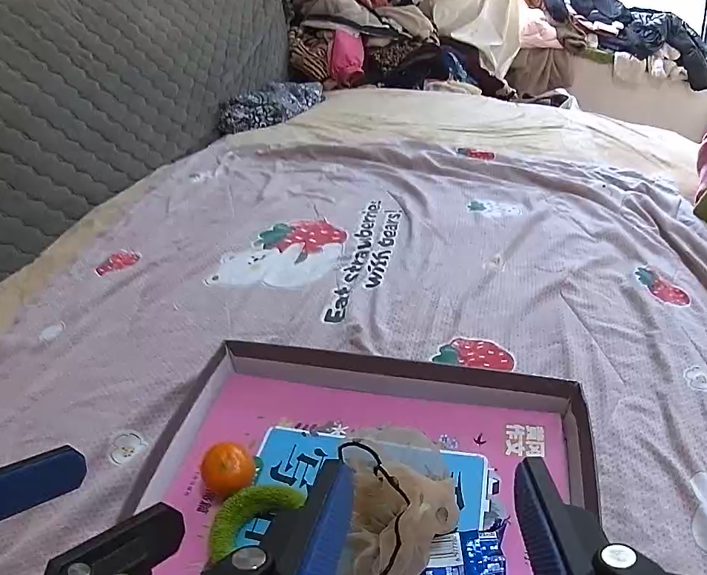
Depth order question: does the spot at pixel (474, 336) come after the spot at pixel (600, 266) going away from the camera? -> Nope.
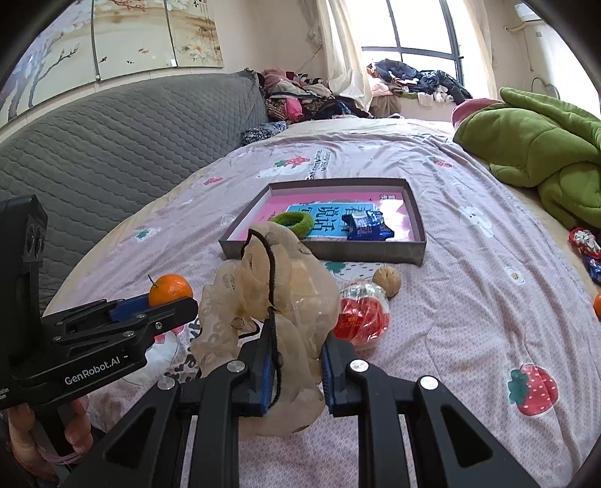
Depth order question: does the spot at pixel (460, 365) come after the spot at pixel (263, 306) going away from the camera? -> Yep.
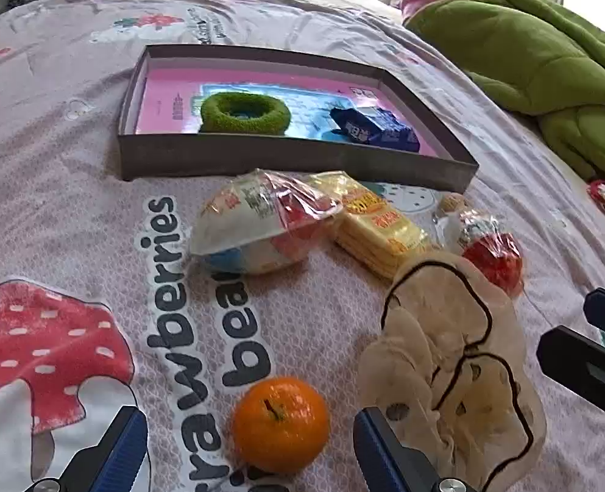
Depth order question: does the spot at pixel (39, 280) come after the spot at pixel (509, 285) going away from the camera? -> Nope.
